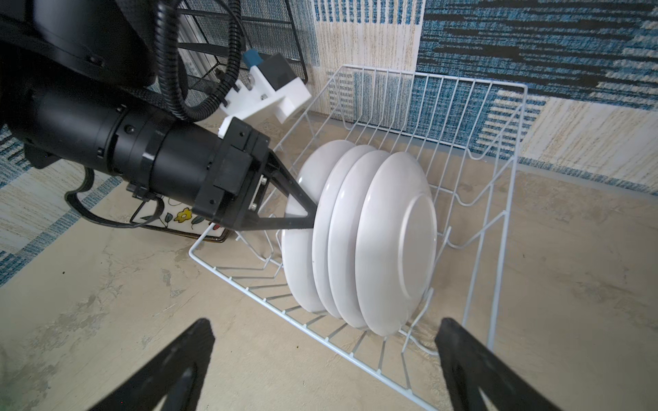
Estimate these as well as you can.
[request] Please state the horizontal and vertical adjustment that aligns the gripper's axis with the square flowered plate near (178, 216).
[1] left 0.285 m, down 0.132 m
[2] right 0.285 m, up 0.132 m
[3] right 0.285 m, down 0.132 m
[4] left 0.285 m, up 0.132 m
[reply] 1
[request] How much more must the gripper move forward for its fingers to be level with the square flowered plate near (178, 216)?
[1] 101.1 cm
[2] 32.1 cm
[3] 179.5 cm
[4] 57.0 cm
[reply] 2
